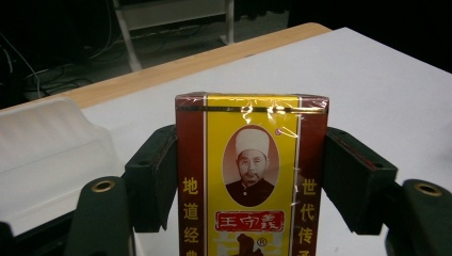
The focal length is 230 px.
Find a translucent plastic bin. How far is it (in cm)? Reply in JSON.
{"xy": [59, 154], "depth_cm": 20.5}
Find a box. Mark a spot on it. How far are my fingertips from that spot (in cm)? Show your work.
Where the fingertips would meet: at (245, 143), depth ≈ 11.4 cm
Box: at (252, 136), depth ≈ 8.7 cm
Ahead = object depth - fingertip depth = 8.7 - 11.4 = -2.7 cm
Right of the fingertips ≈ 0.0 cm
Down from the fingertips ≈ -0.5 cm
Distance = sqrt(ahead^2 + right^2 + down^2) = sqrt((-2.7)^2 + 0.0^2 + (-0.5)^2) = 2.7 cm
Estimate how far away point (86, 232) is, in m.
0.049
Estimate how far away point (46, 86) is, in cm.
133.0
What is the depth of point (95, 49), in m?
1.536
